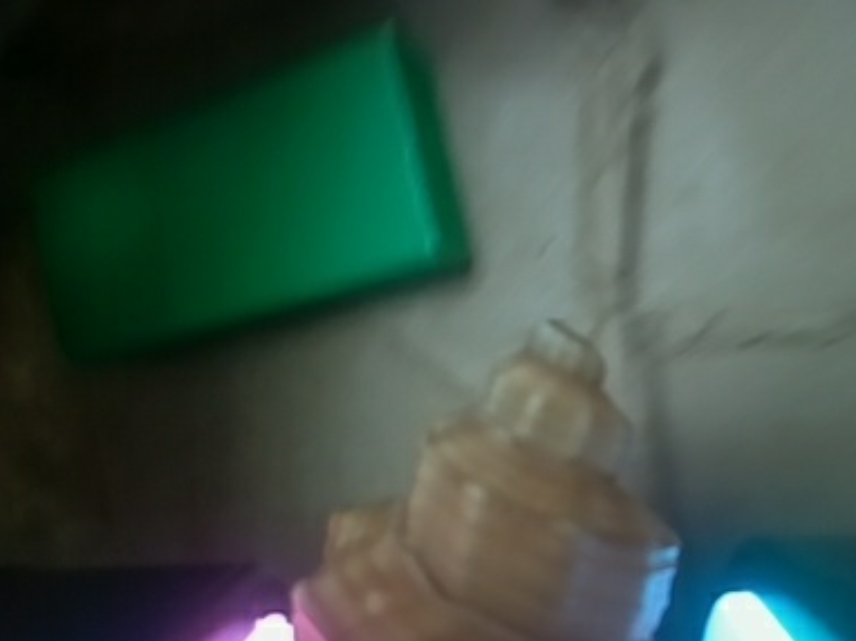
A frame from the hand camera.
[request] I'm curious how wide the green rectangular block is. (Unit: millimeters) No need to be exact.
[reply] Approximately 30 mm.
